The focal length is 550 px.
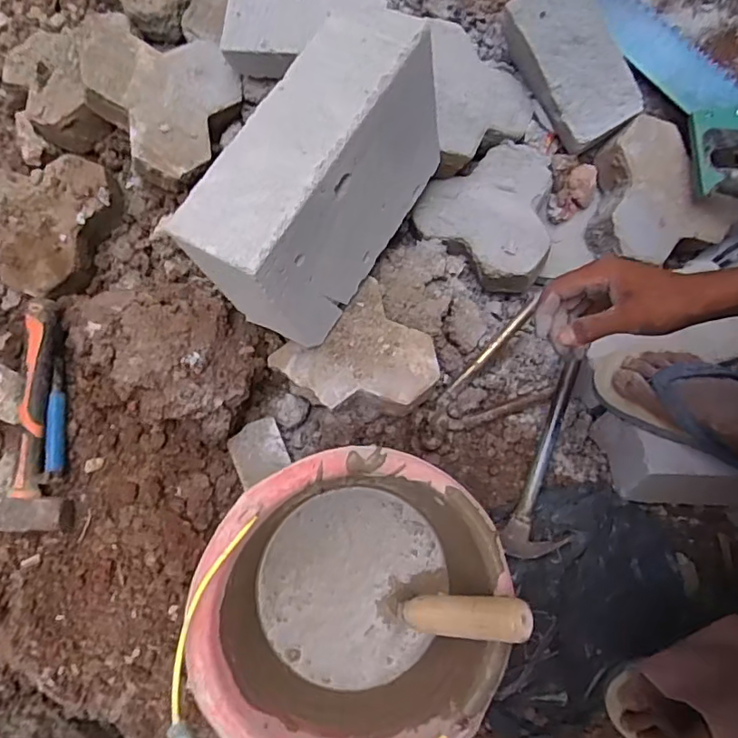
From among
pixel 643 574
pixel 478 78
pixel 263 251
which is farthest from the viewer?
pixel 478 78

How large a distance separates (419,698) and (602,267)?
1.458ft

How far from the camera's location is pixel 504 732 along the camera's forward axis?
0.684 meters

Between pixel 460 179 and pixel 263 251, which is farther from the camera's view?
pixel 460 179

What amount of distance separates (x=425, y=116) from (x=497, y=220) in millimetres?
196

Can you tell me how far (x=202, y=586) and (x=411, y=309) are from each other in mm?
403

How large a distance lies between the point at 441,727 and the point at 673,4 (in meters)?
0.975

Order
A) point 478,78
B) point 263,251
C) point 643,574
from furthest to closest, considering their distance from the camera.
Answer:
point 478,78 → point 643,574 → point 263,251

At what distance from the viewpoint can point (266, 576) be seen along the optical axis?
610 millimetres

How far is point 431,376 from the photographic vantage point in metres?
0.645

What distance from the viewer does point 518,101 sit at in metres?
0.776

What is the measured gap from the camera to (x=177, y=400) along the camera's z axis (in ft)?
1.951

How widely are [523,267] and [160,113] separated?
1.661ft

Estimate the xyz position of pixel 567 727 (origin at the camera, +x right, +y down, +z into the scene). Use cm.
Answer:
(24.3, 43.9, 67.8)

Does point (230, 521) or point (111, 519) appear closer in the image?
point (230, 521)

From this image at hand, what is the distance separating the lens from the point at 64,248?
713 millimetres

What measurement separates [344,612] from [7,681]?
0.607 meters

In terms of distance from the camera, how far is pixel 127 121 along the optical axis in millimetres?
702

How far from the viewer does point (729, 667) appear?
47.3 cm

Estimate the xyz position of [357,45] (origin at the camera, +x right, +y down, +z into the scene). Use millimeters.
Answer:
(-11, -302, 507)

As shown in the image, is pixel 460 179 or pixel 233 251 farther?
pixel 460 179

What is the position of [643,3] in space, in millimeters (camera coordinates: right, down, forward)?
(392, -523, 771)

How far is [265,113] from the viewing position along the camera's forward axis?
507 millimetres
